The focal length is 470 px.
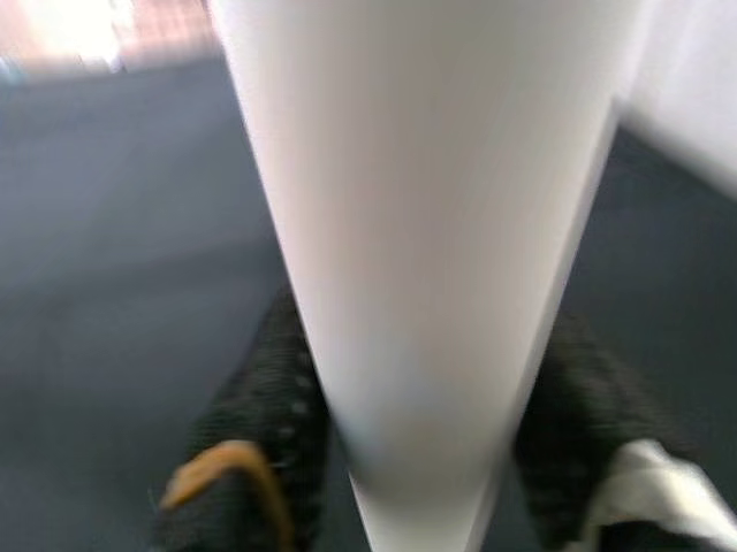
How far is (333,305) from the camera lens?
0.057 meters

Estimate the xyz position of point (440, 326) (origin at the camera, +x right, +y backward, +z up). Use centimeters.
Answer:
(0.8, -5.6, -0.6)

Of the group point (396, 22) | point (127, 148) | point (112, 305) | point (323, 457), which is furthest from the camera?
point (127, 148)

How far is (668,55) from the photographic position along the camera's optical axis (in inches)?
14.64

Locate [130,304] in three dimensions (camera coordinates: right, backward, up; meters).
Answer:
(-0.135, -0.264, -0.016)

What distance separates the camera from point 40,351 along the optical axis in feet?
0.793

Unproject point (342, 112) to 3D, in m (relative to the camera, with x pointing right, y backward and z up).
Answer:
(-0.003, -0.050, 0.017)

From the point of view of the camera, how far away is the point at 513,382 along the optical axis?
0.060 meters

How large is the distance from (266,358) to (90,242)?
0.302 metres

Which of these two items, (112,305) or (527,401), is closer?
(527,401)

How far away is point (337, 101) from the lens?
4.9 cm

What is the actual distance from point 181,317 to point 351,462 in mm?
203

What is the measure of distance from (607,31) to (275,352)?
5.5cm

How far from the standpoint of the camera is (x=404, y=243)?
57mm

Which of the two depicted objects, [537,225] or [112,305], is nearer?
[537,225]

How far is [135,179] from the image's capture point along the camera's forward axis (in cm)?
37.1

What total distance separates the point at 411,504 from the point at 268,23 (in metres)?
0.069

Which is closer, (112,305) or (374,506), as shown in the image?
(374,506)

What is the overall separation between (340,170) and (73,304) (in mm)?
272

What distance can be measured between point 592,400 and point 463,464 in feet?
0.066

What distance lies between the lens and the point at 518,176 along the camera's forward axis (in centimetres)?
5.3

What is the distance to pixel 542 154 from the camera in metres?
0.053

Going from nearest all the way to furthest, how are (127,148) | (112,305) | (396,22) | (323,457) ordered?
(396,22) < (323,457) < (112,305) < (127,148)
